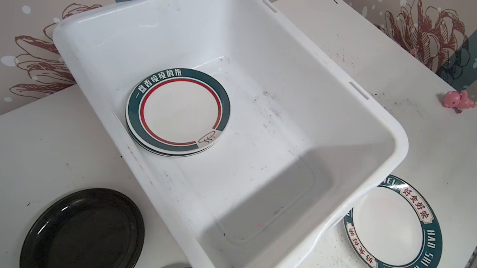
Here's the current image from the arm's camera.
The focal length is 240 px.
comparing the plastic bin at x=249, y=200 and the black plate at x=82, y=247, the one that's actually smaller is the black plate.
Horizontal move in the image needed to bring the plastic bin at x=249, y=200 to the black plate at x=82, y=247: left.
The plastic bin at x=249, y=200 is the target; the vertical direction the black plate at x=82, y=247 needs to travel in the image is up.
